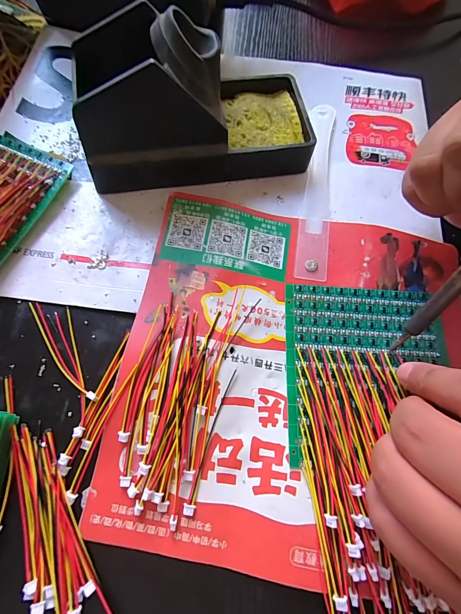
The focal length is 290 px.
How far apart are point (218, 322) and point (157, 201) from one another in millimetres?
97

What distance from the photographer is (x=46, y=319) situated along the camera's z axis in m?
0.168

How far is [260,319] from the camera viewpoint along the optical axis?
178mm

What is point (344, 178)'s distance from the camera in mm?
221

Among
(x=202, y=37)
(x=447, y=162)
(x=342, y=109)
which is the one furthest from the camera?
(x=342, y=109)

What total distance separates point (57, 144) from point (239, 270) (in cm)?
16.5

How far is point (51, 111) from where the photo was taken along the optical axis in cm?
21.6

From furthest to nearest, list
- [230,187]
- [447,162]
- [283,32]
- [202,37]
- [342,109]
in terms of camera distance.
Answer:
[283,32] > [342,109] > [230,187] > [202,37] > [447,162]

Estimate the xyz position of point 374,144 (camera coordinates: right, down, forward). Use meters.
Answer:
(0.110, -0.125, 0.231)

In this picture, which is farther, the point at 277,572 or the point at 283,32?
the point at 283,32

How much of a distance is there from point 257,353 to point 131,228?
0.115 metres

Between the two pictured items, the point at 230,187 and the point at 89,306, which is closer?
the point at 89,306

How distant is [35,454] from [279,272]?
0.169m

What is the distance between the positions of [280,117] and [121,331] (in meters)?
0.185

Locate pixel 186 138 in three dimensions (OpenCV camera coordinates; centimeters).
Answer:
(-2.8, -10.4, 18.0)

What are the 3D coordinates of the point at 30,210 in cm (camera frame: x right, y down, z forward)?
(-12.8, -6.2, 18.1)

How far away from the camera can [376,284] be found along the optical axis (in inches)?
7.44

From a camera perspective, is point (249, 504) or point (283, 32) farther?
point (283, 32)

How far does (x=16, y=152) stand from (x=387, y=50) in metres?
0.333

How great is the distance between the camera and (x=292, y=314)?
17.7cm

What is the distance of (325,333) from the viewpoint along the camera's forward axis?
0.176m

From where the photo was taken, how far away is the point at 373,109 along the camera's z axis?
244 millimetres

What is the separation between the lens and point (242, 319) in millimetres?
177
